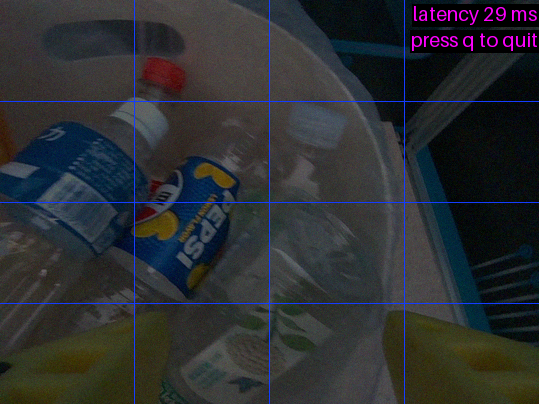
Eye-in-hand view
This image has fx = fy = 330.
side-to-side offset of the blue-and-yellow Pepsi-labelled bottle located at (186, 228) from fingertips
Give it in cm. 5.0 centimetres to the left.
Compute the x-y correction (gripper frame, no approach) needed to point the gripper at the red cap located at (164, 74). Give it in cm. 7.7 centimetres to the left / 5.3 centimetres up.
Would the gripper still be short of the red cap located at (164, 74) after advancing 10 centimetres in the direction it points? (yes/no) Yes.
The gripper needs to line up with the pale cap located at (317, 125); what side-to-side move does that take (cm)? 2.4 centimetres to the right.
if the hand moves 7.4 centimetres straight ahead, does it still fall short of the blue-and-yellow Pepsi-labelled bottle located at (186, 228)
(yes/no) Yes.
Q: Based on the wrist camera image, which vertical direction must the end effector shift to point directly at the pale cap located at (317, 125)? Up.
